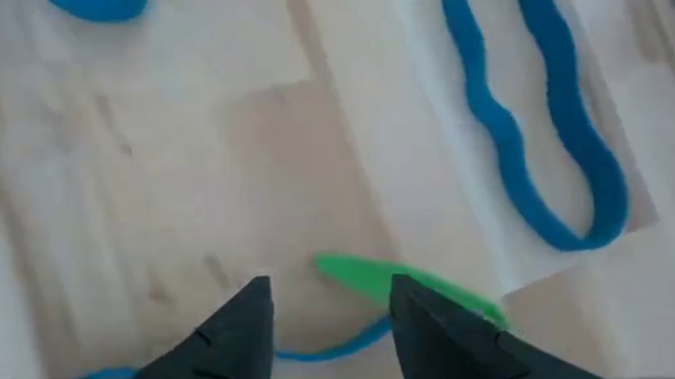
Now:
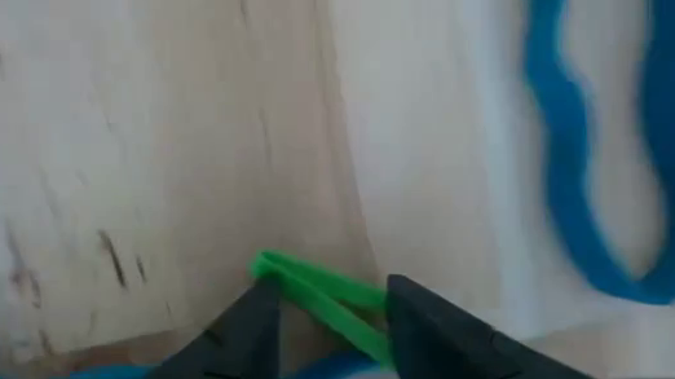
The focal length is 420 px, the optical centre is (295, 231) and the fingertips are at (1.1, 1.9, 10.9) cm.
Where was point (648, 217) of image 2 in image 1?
[577, 190]
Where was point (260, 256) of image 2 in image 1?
[321, 255]
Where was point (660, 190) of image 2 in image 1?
[579, 170]
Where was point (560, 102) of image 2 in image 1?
[497, 121]
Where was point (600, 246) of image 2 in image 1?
[550, 218]
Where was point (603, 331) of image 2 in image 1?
[565, 280]
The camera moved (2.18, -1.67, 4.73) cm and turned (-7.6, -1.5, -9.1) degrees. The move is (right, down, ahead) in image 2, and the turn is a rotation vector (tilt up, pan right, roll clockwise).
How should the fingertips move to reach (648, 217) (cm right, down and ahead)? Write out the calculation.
Same point in image 1: (577, 190)
Lens distortion: small
With the camera's turn undone = (577, 190) rotated by (7.6, 1.5, 9.1) degrees = (605, 180)
Shift in x = 605 - 648 = -43 px
Pixels from centre = 605 - 295 = 310 px
Depth = (focal length × move right - pixels from centre × move ahead) / shift = (420 × 2.18 - 310 × 4.73) / (-43) = (915.6 - 1466.3) / (-43) = -550.7 / (-43) = 12.8 cm
Right of the camera ≈ 10.9 cm
Down from the camera ≈ -0.4 cm
From the fingertips = (right, down, depth) - fingertips = (10.9, -0.4, 12.8) - (1.1, 1.9, 10.9) = (9.8, -2.3, 1.9) cm
Would closing now pinch that exact spot? no
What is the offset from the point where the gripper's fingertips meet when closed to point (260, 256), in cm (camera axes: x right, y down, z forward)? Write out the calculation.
Same point in image 1: (321, 255)
Lens distortion: small
With the camera's turn undone = (321, 255) rotated by (7.6, 1.5, 9.1) degrees = (332, 204)
Shift in x = 332 - 260 = 72 px
Pixels from centre = 332 - 295 = 37 px
Depth = (focal length × move right - pixels from centre × move ahead) / shift = (420 × 2.18 - 37 × 4.73) / 72 = (915.6 - 175.01) / 72 = 740.59 / 72 = 10.3 cm
Right of the camera = (x - centre x) × depth / focal length = (260 - 295) × 10.3 / 420 = -0.9 cm
Down from the camera = (y - centre y) × depth / focal length = (256 - 231) × 10.3 / 420 = 0.6 cm
From the fingertips = (right, down, depth) - fingertips = (-0.9, 0.6, 10.3) - (1.1, 1.9, 10.9) = (-2.0, -1.3, -0.6) cm
Would closing now pinch that exact spot? maybe
